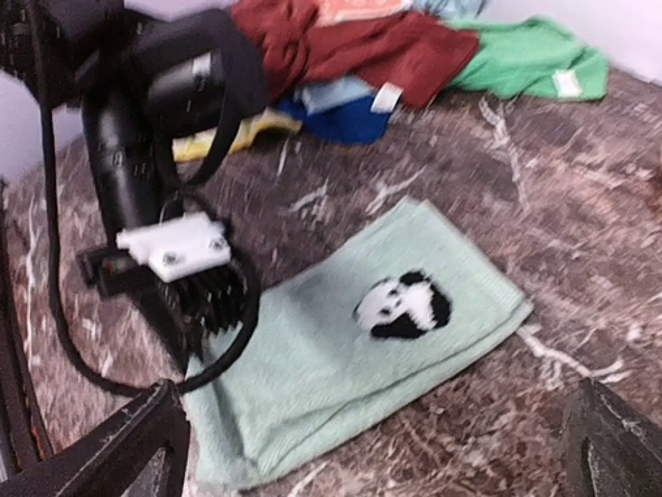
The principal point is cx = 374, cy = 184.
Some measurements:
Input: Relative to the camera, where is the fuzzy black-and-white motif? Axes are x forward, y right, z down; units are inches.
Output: [11.4, 0.9, 3.2]
